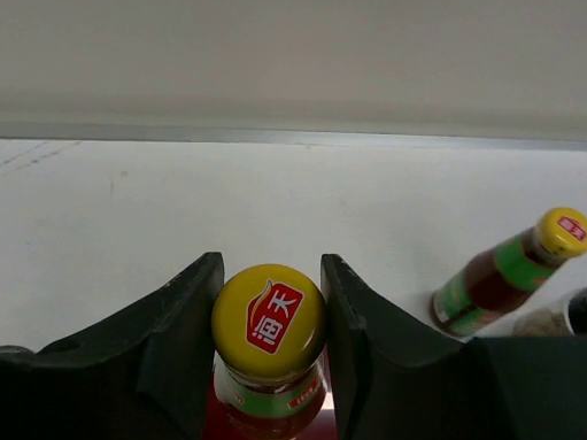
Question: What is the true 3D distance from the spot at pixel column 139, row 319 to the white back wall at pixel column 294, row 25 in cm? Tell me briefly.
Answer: About 39.0 centimetres apart.

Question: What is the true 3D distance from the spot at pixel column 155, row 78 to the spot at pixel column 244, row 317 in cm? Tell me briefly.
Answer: About 42.4 centimetres apart.

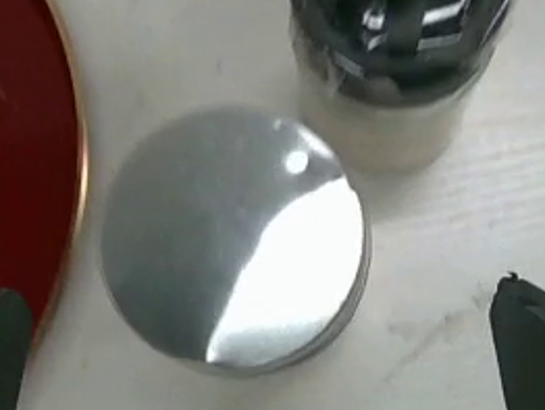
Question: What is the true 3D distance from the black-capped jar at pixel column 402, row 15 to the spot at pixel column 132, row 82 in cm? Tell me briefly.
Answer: About 15.1 centimetres apart.

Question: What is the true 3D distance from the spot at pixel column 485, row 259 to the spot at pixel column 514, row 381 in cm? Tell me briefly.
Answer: About 18.6 centimetres apart.

